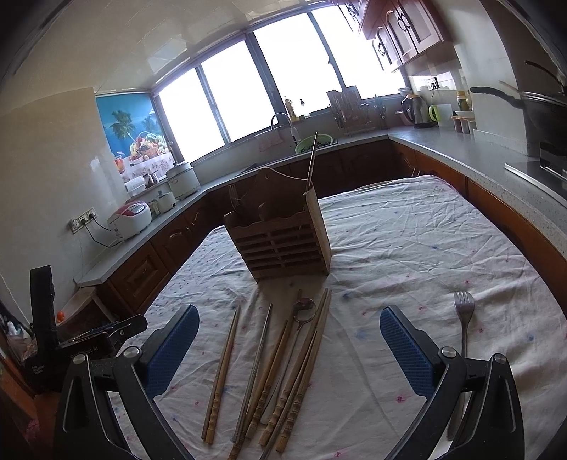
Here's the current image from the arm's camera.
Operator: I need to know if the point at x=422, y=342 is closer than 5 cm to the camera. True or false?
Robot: false
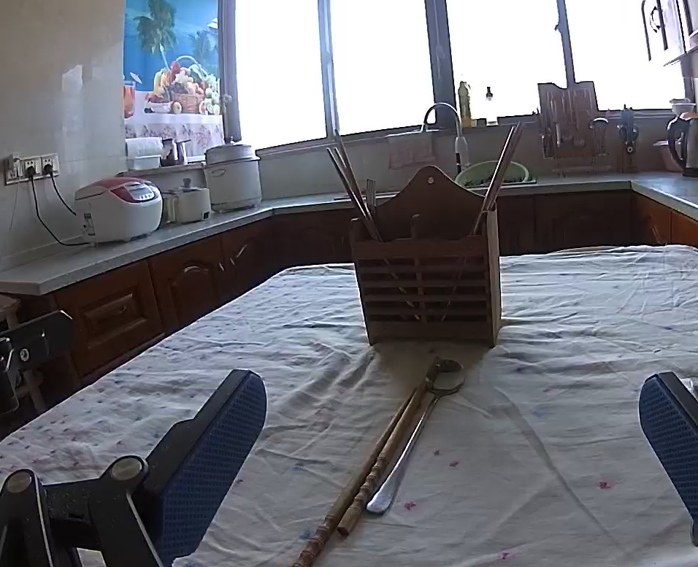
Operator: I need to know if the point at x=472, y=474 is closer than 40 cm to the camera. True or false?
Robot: true
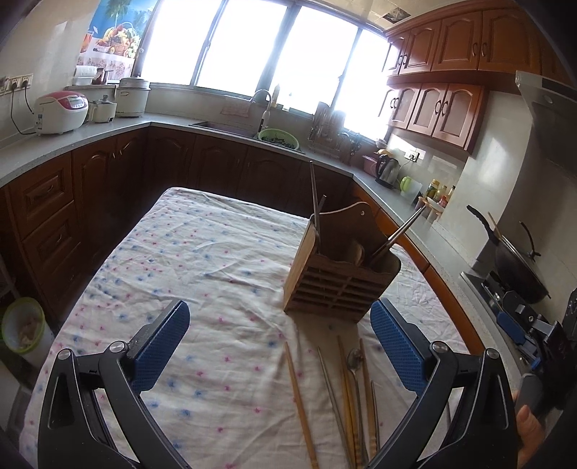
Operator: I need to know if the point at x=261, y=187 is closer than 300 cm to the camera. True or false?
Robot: true
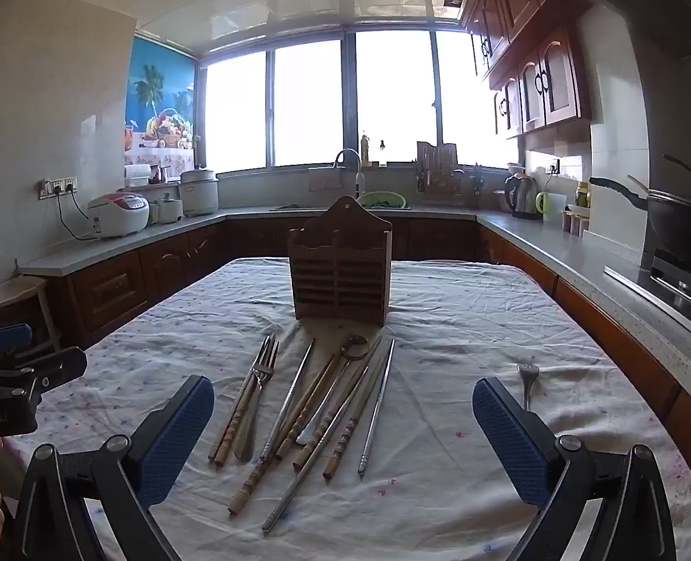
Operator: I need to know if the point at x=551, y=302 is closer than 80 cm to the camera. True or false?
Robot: true
